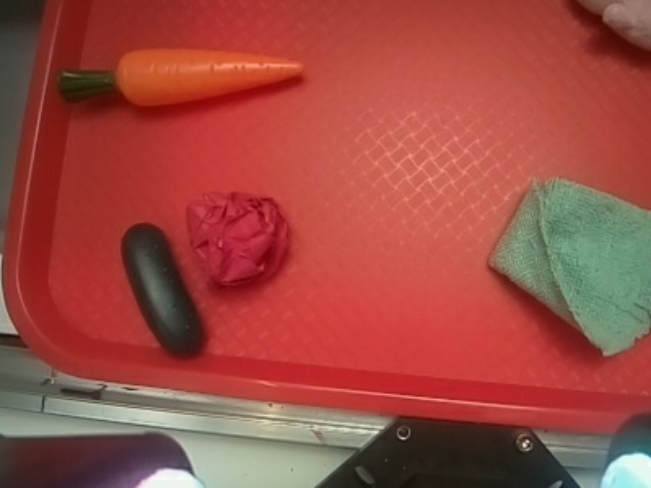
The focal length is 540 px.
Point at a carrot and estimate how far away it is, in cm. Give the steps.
Pixel: (202, 75)
Edge pixels: (59, 78), (298, 78)
Span in the image = 298 − 59 = 239 px
Actual span ≈ 12.5 cm
Distance = focal length × actual span / span in the image = 540 × 12.5 / 239 = 28.2 cm
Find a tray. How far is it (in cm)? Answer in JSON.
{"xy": [414, 373], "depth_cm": 28.1}
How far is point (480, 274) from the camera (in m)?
0.283
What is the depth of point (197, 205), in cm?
25.6
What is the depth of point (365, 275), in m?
0.285
